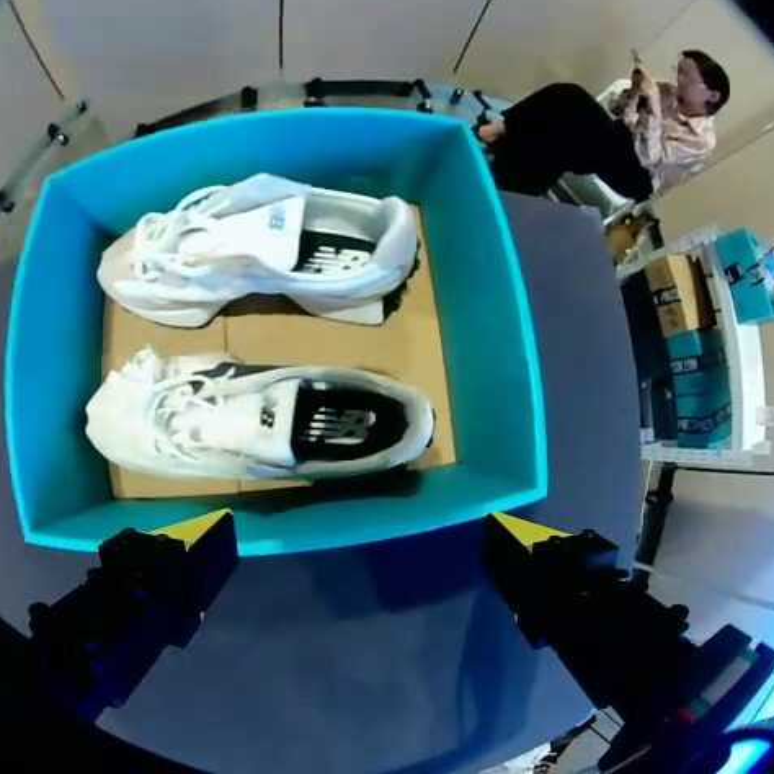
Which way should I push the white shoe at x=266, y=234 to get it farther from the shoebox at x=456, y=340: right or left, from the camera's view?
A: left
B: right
A
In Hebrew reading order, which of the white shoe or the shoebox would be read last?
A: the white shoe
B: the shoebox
A
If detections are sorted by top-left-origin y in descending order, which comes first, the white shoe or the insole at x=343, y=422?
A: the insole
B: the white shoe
A
